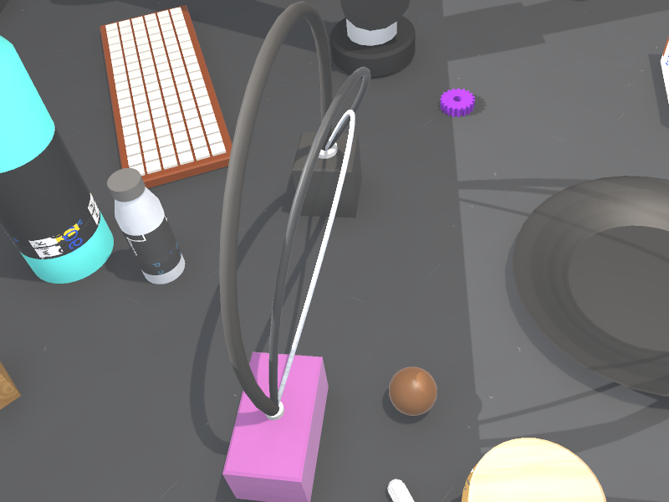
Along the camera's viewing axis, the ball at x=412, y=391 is twenty-one inches out.
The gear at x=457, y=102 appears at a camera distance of thirty-two inches.
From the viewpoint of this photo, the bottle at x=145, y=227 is twenty-four inches away.
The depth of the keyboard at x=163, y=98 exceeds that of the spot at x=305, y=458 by fourteen inches.
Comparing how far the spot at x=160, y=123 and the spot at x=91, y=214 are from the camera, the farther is the spot at x=160, y=123.
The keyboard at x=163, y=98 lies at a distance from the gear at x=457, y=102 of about fifteen inches.
